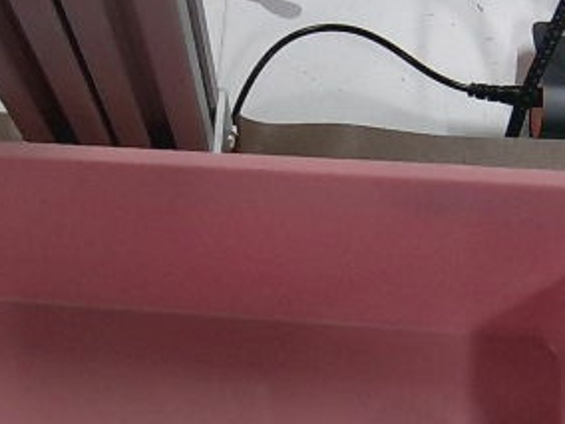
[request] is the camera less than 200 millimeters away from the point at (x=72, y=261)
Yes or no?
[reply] No
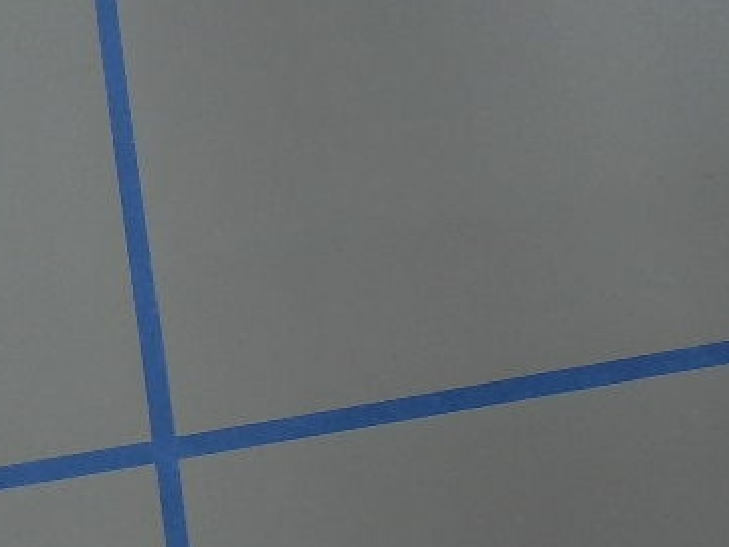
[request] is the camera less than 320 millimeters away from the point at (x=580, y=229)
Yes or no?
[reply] No
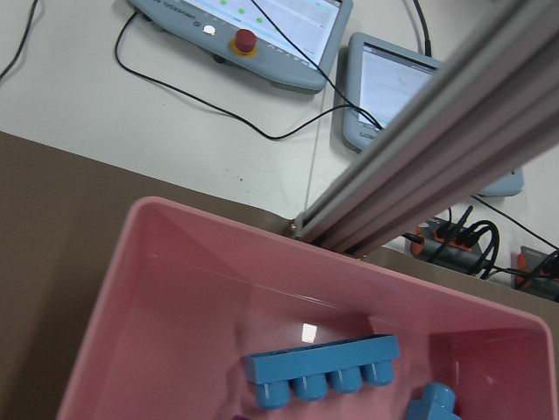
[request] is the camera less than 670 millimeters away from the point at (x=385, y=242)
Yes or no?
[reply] Yes
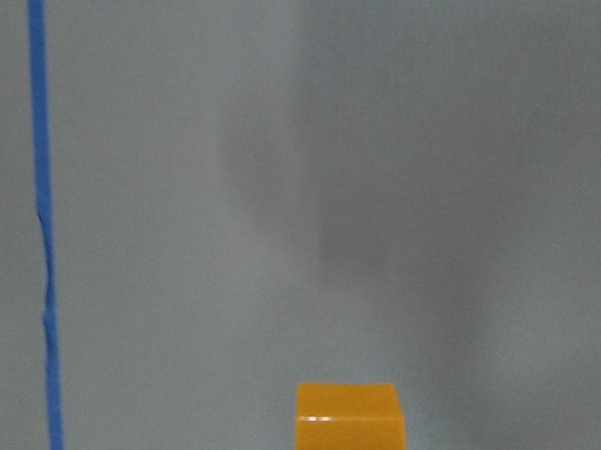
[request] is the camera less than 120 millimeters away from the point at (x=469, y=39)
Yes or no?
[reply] No
